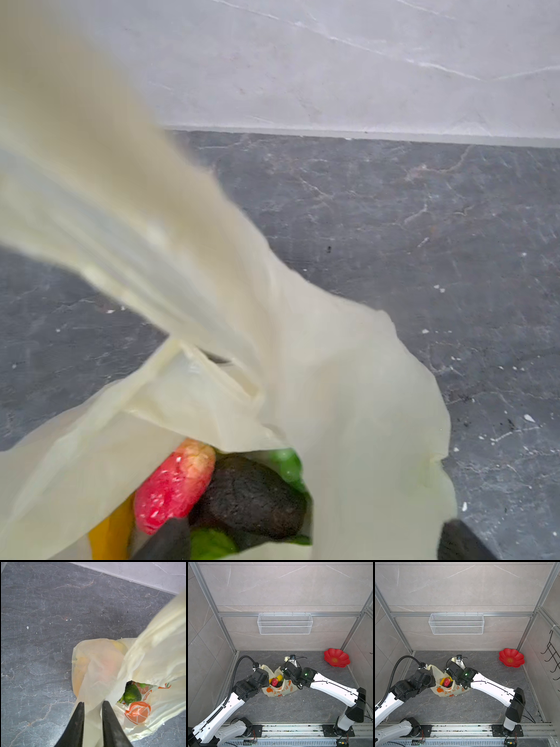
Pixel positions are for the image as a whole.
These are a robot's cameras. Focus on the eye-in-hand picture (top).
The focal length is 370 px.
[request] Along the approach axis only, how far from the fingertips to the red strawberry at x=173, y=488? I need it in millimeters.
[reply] The red strawberry at x=173, y=488 lies ahead of the gripper tips, along the gripper axis, by 130 mm.
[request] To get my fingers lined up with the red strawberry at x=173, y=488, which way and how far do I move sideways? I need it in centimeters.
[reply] I need to move sideways to line up with the red strawberry at x=173, y=488, and the move is 10.3 cm to the left.
